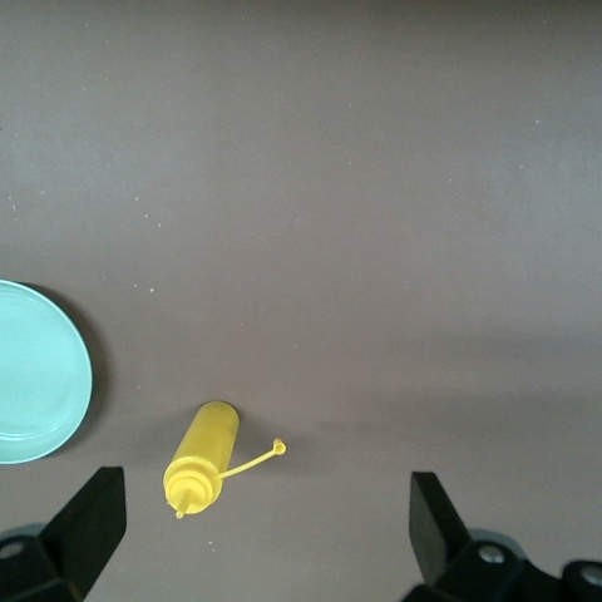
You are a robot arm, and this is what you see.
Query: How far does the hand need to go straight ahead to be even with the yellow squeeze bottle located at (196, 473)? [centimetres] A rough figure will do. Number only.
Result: 21
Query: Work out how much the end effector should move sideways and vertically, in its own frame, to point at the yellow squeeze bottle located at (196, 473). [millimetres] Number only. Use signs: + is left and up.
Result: (+72, -98)
